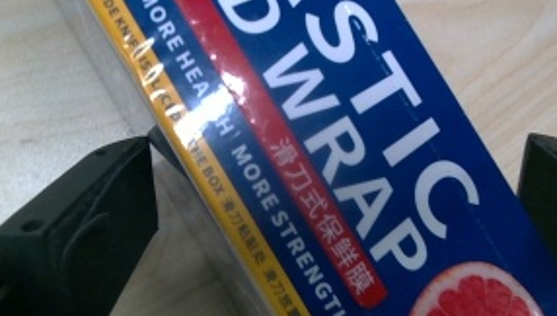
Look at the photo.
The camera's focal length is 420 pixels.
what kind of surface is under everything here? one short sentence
It's a light surface with a wood-grain look.
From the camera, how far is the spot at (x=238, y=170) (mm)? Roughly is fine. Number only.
66
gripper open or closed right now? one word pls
Open
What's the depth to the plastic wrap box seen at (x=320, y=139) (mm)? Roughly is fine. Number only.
69
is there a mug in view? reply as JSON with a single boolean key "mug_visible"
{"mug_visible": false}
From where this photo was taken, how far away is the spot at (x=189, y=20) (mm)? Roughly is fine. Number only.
67
